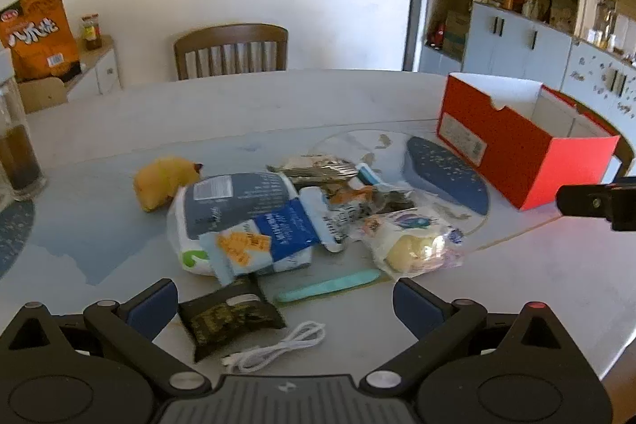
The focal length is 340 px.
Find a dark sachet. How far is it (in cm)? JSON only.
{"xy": [229, 318], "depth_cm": 22.6}
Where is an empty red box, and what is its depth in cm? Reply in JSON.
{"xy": [522, 141], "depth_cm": 33.5}
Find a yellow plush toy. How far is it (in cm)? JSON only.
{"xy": [164, 181], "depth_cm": 32.6}
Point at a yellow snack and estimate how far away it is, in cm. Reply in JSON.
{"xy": [412, 246], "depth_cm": 26.4}
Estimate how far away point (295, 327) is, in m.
0.247
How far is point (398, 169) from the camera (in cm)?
42.2
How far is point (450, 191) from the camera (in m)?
0.389
